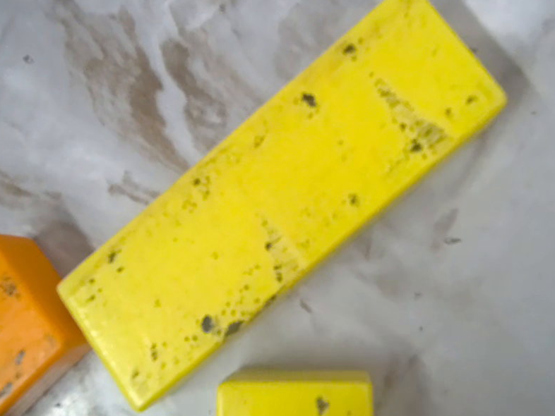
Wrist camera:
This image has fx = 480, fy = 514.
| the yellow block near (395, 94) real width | 28 mm |
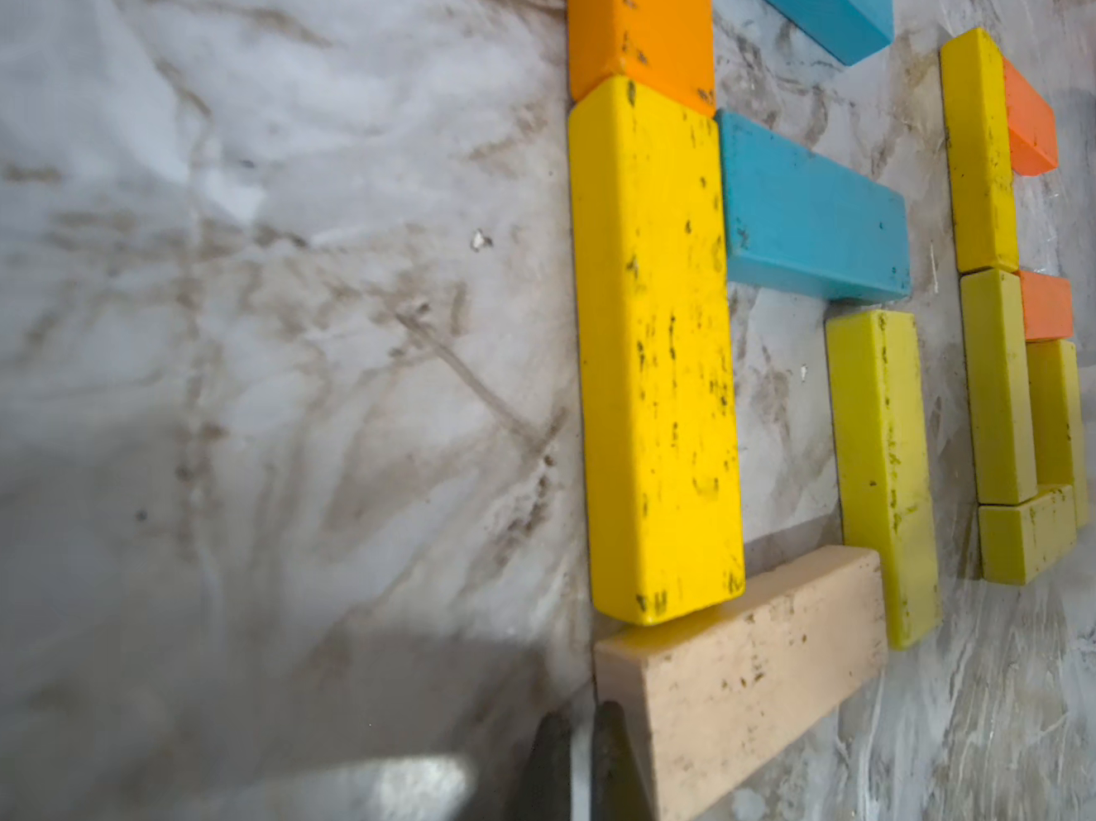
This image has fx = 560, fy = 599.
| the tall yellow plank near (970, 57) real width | 25 mm |
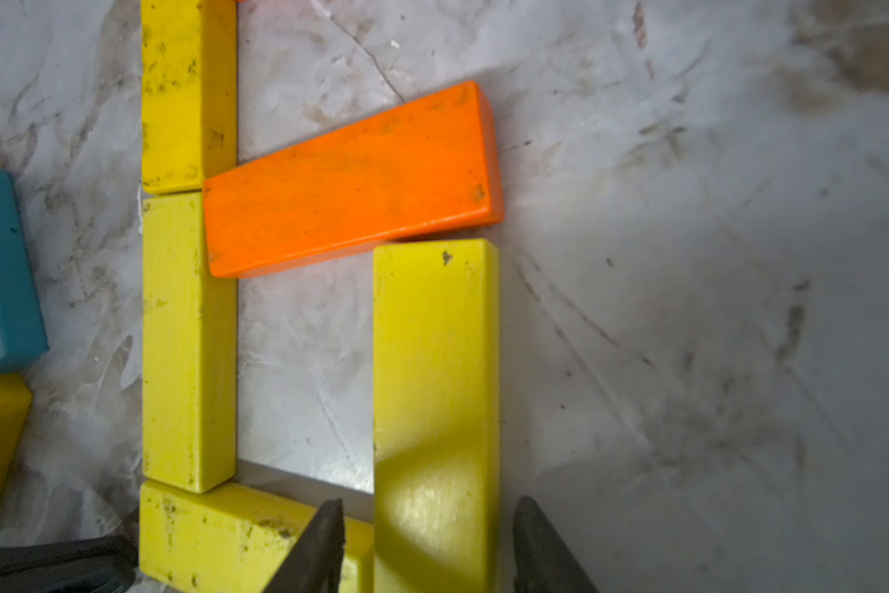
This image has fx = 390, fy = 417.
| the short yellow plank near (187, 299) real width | 31 mm |
